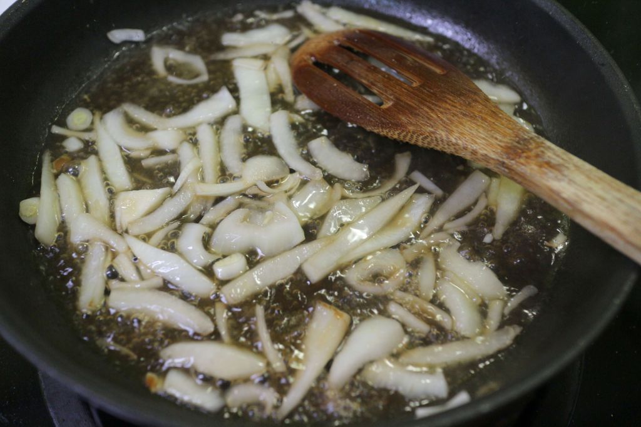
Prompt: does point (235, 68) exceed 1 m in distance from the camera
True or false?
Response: false

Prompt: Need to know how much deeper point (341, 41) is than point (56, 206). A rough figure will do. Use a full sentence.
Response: The additional distance from the camera to point (341, 41), beyond point (56, 206), is 0.06 m.

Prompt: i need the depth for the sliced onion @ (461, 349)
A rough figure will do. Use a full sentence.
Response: The sliced onion @ (461, 349) lies at roughly 0.34 m from the camera.

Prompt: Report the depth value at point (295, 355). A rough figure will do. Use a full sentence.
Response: The distance between the lens and point (295, 355) is 0.33 m.

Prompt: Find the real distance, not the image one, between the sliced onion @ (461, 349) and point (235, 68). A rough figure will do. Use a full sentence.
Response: The distance separating the sliced onion @ (461, 349) and point (235, 68) is roughly 0.20 m.

